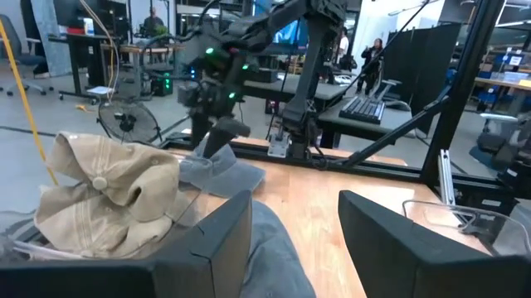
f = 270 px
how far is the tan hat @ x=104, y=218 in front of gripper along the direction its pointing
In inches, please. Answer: Something like 7.1 in.
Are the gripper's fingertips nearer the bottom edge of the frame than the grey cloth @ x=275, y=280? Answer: No.
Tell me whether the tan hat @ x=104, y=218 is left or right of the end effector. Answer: Left.
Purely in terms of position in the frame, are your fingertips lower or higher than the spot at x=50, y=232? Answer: In the frame, the fingertips appear higher than the spot at x=50, y=232.
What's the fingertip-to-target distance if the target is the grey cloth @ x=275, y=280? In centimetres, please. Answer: It measures 25.0 cm.
